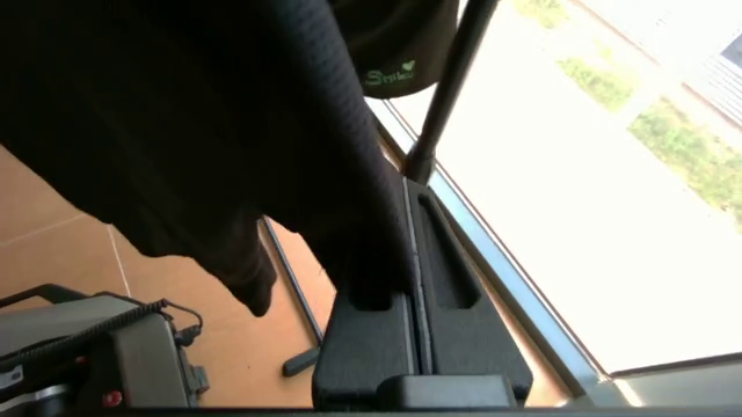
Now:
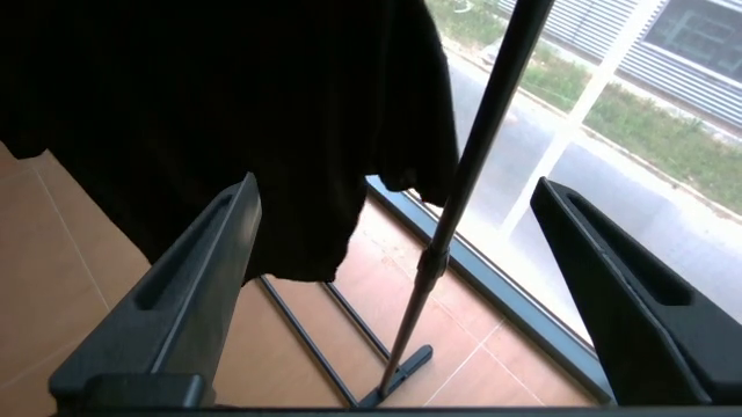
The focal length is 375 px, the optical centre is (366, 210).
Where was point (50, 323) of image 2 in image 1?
[38, 207]
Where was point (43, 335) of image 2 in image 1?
[28, 216]
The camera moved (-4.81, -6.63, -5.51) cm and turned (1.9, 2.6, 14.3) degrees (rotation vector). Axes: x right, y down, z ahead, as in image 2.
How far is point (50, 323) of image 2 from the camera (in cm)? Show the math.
Same point in image 1: (38, 207)
Lens distortion: small
Corrected for the turn = (38, 207) rotated by (-1.9, -2.6, -14.3) degrees = (17, 307)
Parallax in x = 17 - 50 = -33 px
Pixels from centre = 17 - 366 = -349 px
Depth = (focal length * move right - pixels from centre * move ahead) / parallax = (375 * (-4.81) - (-349) * (-5.51)) / (-33) = (-1803.75 - 1922.99) / (-33) = -3726.74 / (-33) = 112.9 cm
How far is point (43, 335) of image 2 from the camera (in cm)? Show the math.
Same point in image 1: (28, 216)
Lens distortion: small
Corrected for the turn = (28, 216) rotated by (-1.9, -2.6, -14.3) degrees = (9, 318)
Parallax in x = 9 - 43 = -34 px
Pixels from centre = 9 - 366 = -357 px
Depth = (focal length * move right - pixels from centre * move ahead) / parallax = (375 * (-4.81) - (-357) * (-5.51)) / (-34) = (-1803.75 - 1967.07) / (-34) = -3770.82 / (-34) = 110.9 cm
